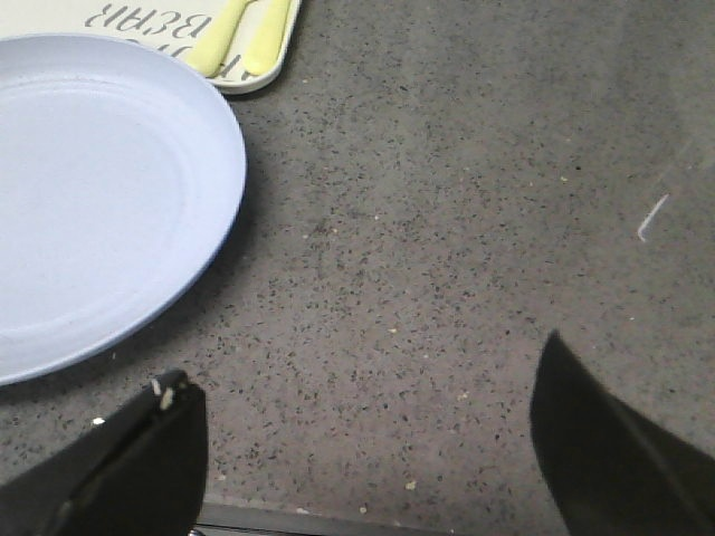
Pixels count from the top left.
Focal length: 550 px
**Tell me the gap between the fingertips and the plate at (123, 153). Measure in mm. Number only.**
266

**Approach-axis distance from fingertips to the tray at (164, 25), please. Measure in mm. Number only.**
326

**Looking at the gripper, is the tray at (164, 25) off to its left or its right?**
left

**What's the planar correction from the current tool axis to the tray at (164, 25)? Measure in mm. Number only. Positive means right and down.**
-139, -86

